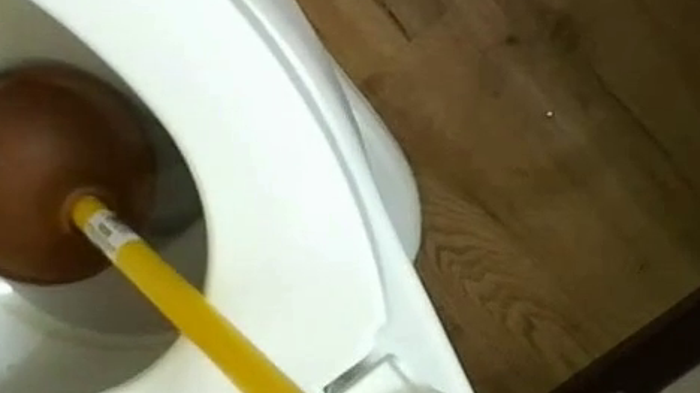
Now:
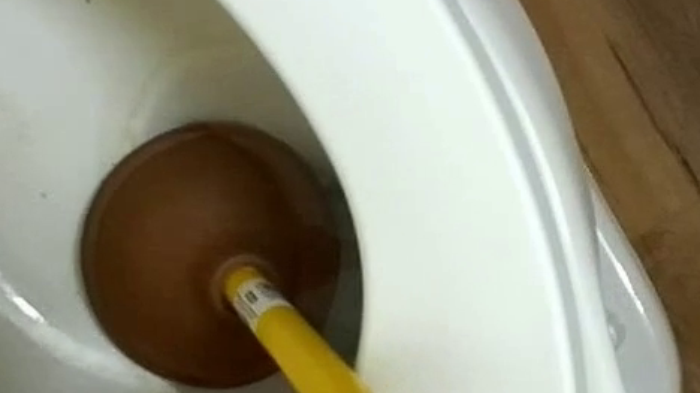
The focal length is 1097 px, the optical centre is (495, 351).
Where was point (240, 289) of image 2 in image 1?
[89, 219]
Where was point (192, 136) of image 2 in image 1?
[3, 85]
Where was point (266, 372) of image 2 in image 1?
[102, 265]
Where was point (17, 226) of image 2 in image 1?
out of view
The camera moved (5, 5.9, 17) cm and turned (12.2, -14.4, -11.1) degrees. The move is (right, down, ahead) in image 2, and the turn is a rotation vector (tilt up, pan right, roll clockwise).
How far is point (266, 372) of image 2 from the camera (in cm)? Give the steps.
In image 1: (102, 265)
Lens distortion: small
With the camera's turn undone = (102, 265) rotated by (-12.2, 14.4, 11.1) degrees = (393, 453)
Disparity in x = 393 - 266 = 127 px
Pixels from centre = 393 - 495 = -102 px
Depth = (focal length · move right - pixels from centre · move ahead) / disparity = (1097 · 5 - (-102) · 17) / 127 = (5485 - (-1734)) / 127 = 7219 / 127 = 56.8 cm
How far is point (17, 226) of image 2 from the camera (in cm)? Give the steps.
In image 1: out of view, so can't triangulate
Depth ≈ 56.0 cm
